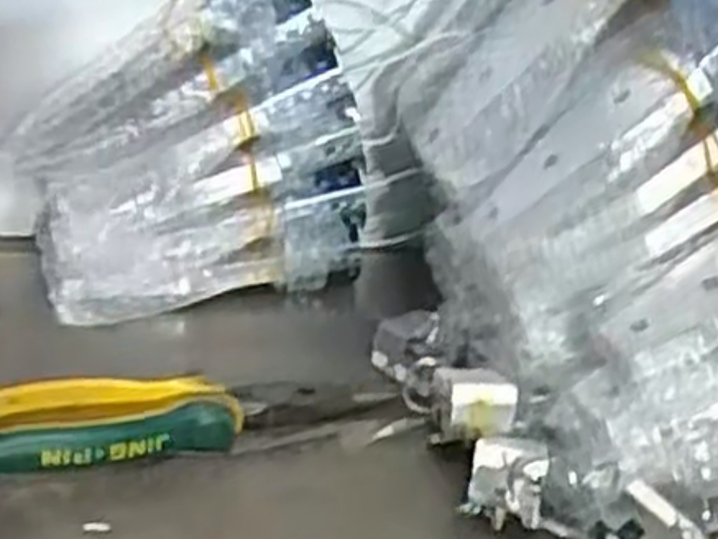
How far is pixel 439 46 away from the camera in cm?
58.0

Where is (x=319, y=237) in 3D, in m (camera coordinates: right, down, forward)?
(-0.021, -0.017, 0.610)

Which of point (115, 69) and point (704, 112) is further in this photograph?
point (115, 69)

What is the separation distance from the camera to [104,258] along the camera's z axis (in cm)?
57.8

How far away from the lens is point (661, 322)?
1.516 feet

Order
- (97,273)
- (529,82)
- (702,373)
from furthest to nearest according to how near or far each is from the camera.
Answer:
(97,273) > (529,82) > (702,373)

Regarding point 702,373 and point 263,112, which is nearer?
point 702,373

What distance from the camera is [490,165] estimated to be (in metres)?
0.531

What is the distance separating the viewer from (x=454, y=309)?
1.865 feet

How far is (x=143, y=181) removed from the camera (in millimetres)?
557

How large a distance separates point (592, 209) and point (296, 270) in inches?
7.41

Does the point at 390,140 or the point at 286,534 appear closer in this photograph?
the point at 286,534

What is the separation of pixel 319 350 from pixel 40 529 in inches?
8.72

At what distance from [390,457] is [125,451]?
115 mm

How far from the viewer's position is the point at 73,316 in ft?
1.920

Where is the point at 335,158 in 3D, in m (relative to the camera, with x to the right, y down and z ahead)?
(-0.012, -0.058, 0.596)

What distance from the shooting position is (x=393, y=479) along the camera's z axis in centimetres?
49.3

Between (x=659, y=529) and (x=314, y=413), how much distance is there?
0.162 metres

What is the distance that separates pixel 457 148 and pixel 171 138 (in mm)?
143

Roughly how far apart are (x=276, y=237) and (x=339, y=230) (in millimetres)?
35

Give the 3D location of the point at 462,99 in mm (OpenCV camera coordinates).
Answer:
(50, -82, 552)

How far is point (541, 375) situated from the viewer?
50.6cm

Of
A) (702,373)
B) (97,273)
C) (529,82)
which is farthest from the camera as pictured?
(97,273)
